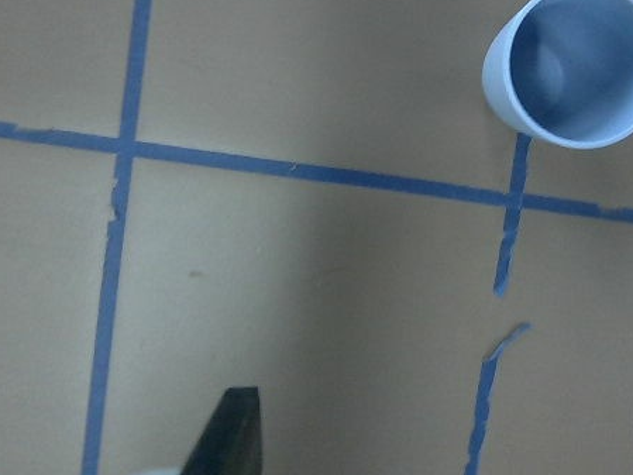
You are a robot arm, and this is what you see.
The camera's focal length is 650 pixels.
Q: Tell me whether the pale blue cup at pixel (574, 75) is above or below the gripper axis in the wrist view, and how far. (in meters) Leave out the unit. Count up as positive.
A: 0.092
Q: Where does the pale blue cup at pixel (574, 75) sit, left or right, with respect to the gripper?
A: right
Q: If the hand keeps moving straight where it points, how far until the fingertips are level with the pale blue cup at pixel (574, 75)? (in meters) Leave out the unit.
A: 0.265
